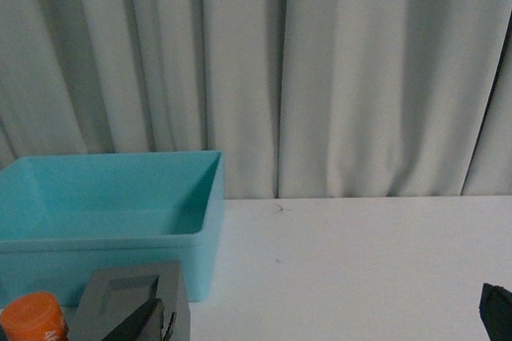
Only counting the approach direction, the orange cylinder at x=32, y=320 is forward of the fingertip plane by 17.5 centimeters.
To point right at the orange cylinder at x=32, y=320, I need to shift 22.5 centimeters left and 18.7 centimeters down.
